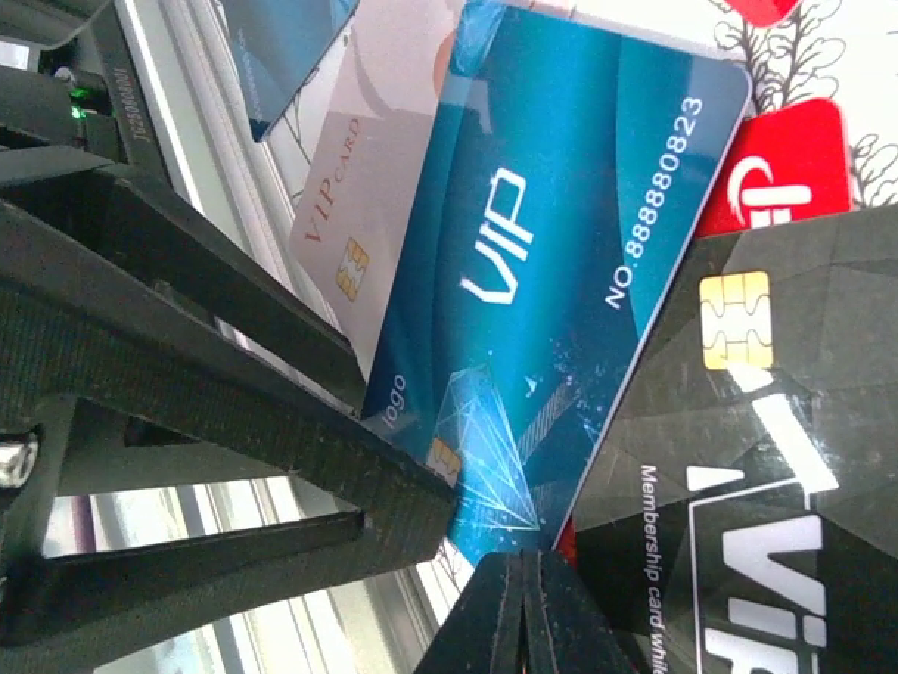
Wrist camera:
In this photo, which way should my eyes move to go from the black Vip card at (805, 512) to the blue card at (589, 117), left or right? left
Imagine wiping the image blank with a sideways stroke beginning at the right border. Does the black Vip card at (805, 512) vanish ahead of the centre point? yes
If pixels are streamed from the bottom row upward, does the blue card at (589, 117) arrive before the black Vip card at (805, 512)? no
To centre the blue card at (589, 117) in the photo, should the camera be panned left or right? right
